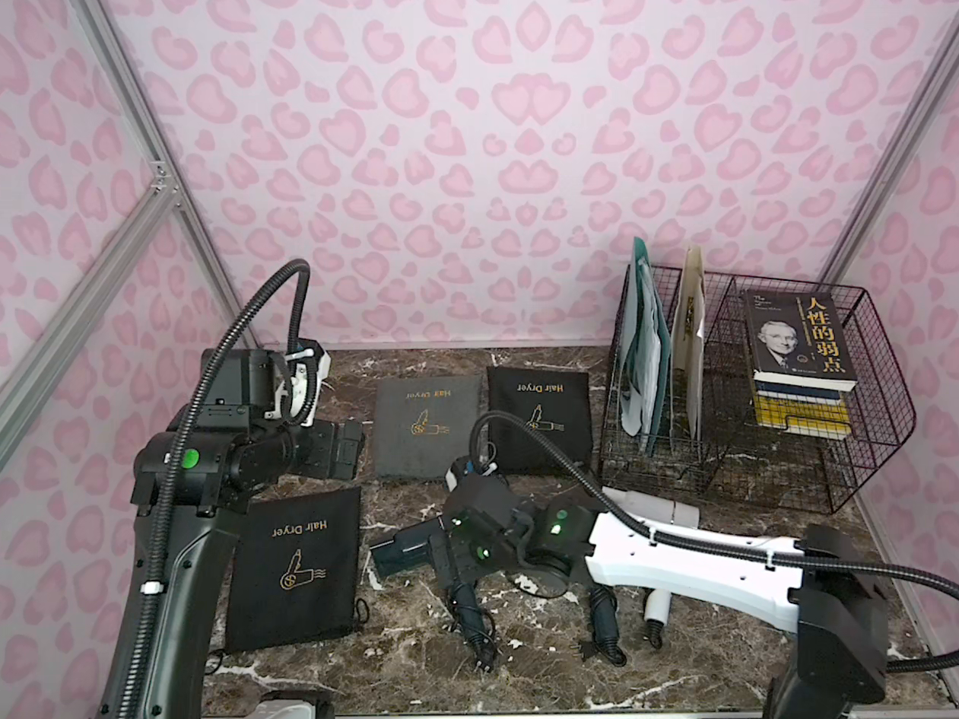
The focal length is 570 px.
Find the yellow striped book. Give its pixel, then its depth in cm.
(773, 401), 99.0 cm
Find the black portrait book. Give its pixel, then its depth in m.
(798, 338), 0.932 m
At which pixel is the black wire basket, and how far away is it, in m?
(811, 369), 0.883 m
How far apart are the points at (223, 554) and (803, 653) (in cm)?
46.1
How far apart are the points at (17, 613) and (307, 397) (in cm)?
47.0
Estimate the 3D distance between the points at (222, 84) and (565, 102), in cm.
52.7
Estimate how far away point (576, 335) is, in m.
1.262
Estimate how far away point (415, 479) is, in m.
1.022
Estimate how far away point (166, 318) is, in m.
0.981
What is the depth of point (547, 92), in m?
0.888
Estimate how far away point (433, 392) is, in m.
1.145
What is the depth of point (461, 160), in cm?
96.7
